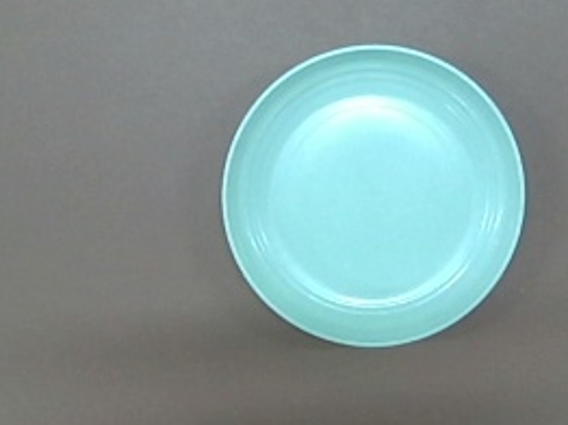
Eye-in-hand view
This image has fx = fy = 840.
width across the green plate - 195 mm
the green plate z distance from camera - 566 mm
